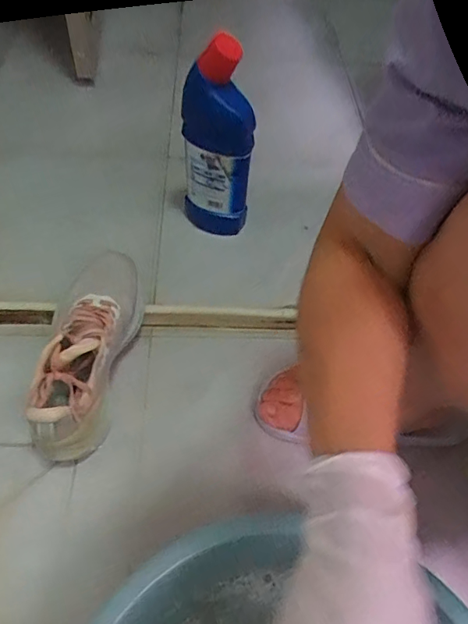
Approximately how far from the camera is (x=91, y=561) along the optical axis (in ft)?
1.593

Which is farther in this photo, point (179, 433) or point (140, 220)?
point (140, 220)

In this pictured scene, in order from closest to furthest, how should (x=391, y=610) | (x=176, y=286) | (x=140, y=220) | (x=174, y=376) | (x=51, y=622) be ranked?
1. (x=391, y=610)
2. (x=51, y=622)
3. (x=174, y=376)
4. (x=176, y=286)
5. (x=140, y=220)

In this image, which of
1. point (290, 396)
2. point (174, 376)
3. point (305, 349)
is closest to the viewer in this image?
point (305, 349)

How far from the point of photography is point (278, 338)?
2.155 feet

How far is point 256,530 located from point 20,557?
0.258 metres

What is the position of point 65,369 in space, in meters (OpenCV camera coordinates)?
(-0.183, 0.062, 0.520)

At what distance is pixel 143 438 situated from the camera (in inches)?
22.40

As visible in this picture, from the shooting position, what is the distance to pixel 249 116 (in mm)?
657

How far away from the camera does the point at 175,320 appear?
66.0 centimetres

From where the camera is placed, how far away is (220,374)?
0.632 m

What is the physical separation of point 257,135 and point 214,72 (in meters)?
0.102

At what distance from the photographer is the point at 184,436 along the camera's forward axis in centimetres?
57.8

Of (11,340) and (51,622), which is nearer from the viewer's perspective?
(51,622)

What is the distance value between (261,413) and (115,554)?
8.49 inches

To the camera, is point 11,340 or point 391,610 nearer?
point 391,610

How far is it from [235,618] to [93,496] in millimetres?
196

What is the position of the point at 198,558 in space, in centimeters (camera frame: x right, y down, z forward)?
(-2.8, 19.1, 37.2)

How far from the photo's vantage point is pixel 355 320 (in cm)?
31.3

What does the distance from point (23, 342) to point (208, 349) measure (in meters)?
0.248

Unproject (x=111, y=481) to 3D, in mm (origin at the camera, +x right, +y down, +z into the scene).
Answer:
(-136, 188, 530)

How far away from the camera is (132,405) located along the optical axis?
1.941 ft

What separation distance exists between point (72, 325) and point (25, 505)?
0.197 meters
